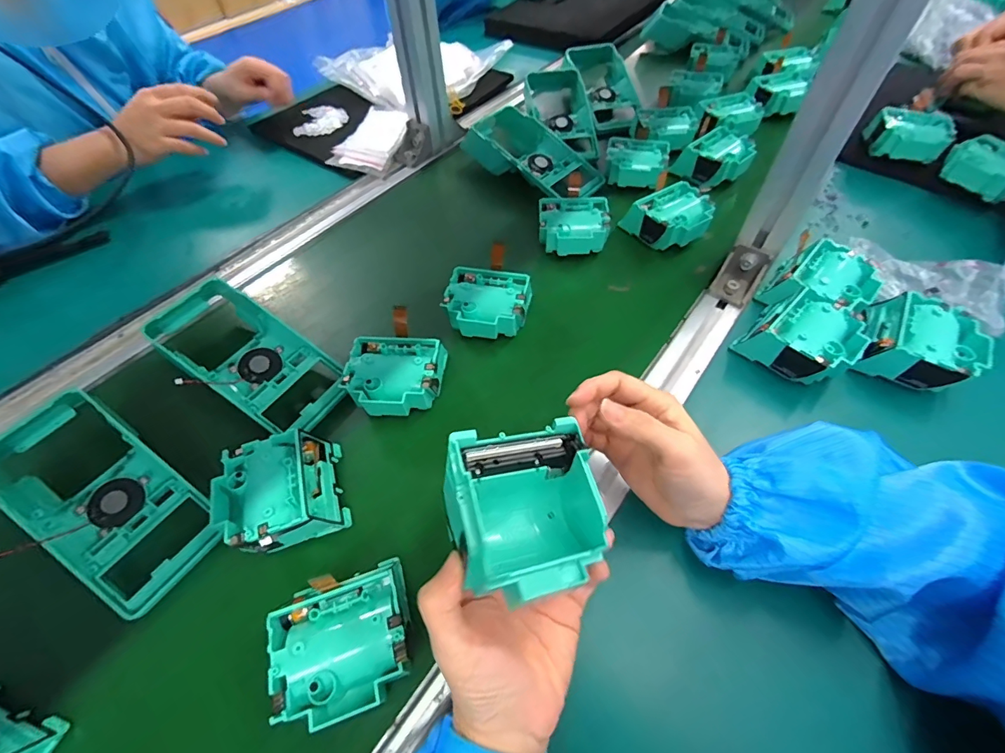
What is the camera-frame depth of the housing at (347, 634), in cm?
26.8
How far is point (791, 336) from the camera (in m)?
0.355
